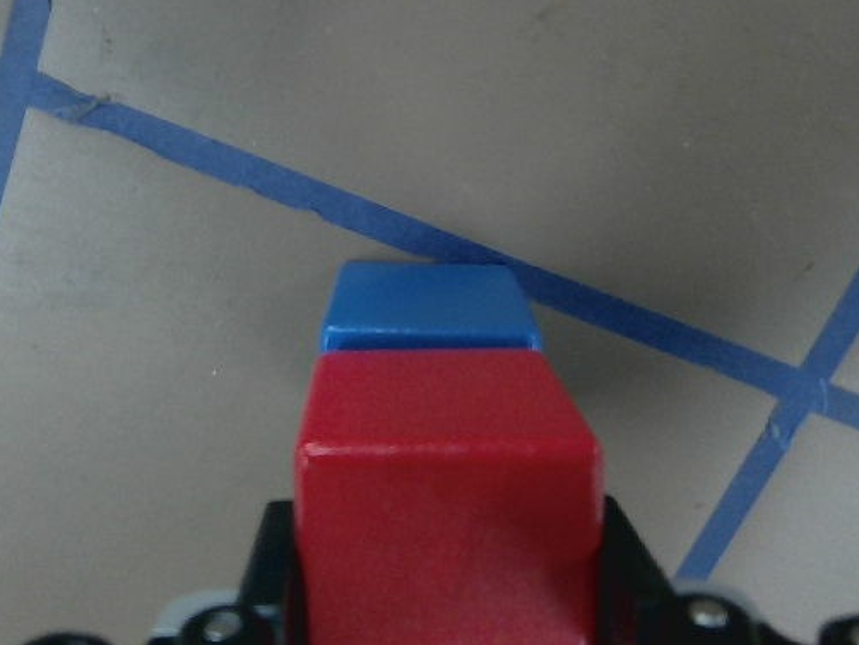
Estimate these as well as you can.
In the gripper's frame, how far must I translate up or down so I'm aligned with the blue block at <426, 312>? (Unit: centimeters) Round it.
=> 4 centimeters up
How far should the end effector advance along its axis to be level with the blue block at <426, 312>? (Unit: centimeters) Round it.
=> Roughly 3 centimeters
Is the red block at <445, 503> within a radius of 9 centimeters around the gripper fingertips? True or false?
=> True
